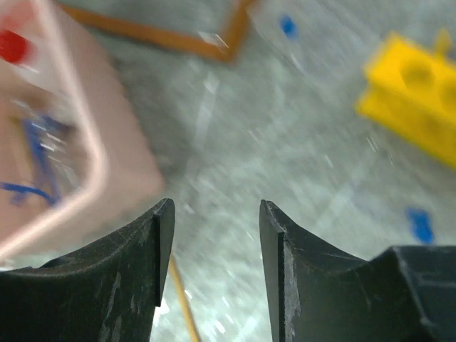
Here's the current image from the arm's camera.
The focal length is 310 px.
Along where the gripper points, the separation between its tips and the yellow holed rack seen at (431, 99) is 4.4 in.
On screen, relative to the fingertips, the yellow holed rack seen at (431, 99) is higher.
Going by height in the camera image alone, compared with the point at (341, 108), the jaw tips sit lower.
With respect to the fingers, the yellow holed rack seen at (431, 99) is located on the right.
